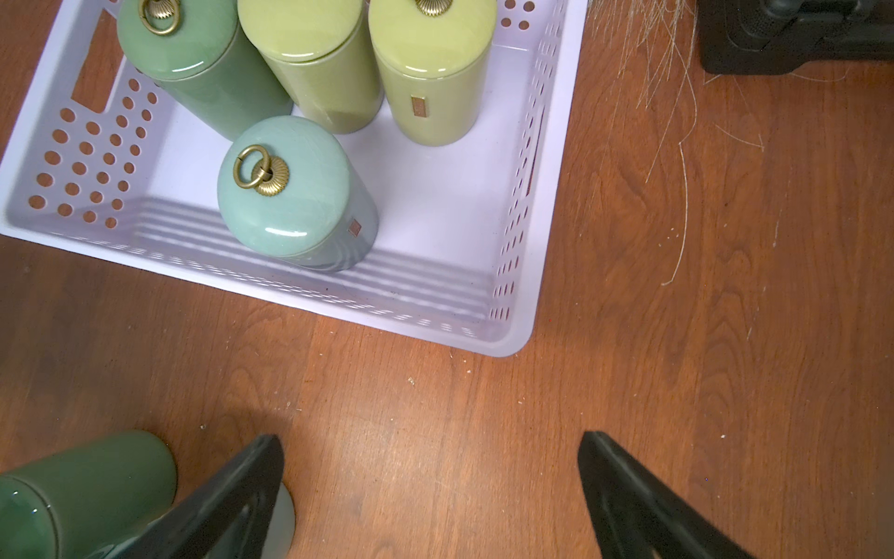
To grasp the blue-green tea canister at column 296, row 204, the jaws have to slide left.
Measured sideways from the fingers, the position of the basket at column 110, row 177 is 257 mm left.
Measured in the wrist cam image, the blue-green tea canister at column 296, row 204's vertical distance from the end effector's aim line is 44 mm up.
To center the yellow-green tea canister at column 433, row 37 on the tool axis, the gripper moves 3 mm left and 122 mm up.
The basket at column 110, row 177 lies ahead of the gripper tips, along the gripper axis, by 187 mm.
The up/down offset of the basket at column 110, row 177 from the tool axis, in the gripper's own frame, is 43 mm up.
